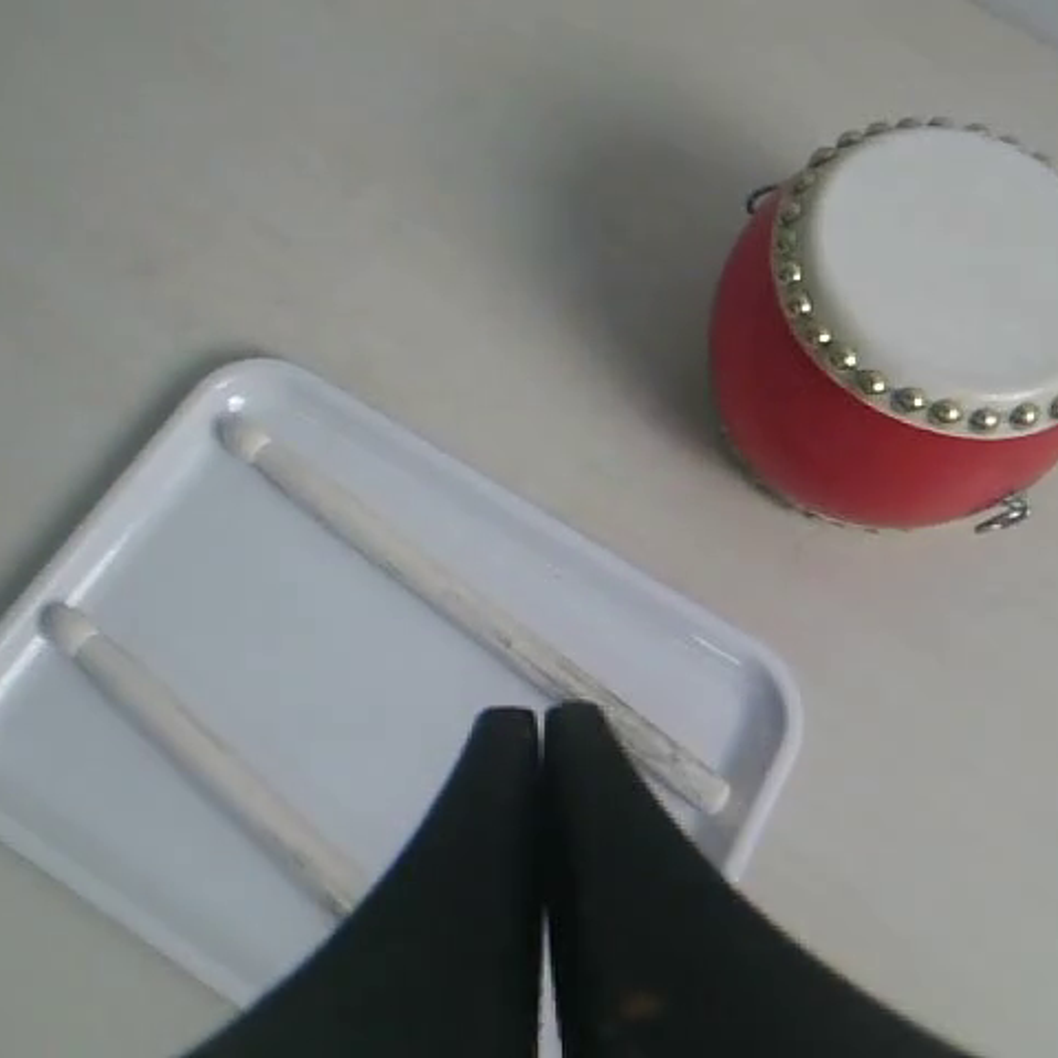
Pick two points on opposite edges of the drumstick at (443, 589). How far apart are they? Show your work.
True span ≈ 24.0 cm
Edges: (221, 421), (724, 803)
Span in pixels = sqrt((724 - 221)^2 + (803 - 421)^2) = 632 px
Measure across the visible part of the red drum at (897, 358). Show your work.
True span ≈ 14.5 cm
Edges: (808, 509), (1021, 149)
Span in pixels = sqrt((1021 - 808)^2 + (509 - 149)^2) = 418 px
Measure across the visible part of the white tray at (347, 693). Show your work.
True span ≈ 19.8 cm
Edges: (217, 991), (513, 496)
Span in pixels = sqrt((513 - 217)^2 + (991 - 496)^2) = 577 px
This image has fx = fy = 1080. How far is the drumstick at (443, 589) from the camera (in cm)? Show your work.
Depth = focal length * true span / span in pixels = 1080 * 24.0 / 632 = 41.0 cm
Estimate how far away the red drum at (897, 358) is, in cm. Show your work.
Depth = focal length * true span / span in pixels = 1080 * 14.5 / 418 = 37.5 cm
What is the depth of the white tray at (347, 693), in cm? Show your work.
Depth = focal length * true span / span in pixels = 1080 * 19.8 / 577 = 37.1 cm
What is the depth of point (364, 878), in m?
0.37
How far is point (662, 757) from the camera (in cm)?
39.4
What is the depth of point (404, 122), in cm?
49.5
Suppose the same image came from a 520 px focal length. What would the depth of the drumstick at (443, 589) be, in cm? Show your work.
Depth = focal length * true span / span in pixels = 520 * 24.0 / 632 = 19.7 cm
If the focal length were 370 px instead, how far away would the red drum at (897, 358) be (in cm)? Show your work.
Depth = focal length * true span / span in pixels = 370 * 14.5 / 418 = 12.8 cm
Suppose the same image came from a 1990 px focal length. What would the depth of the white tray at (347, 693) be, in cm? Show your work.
Depth = focal length * true span / span in pixels = 1990 * 19.8 / 577 = 68.3 cm
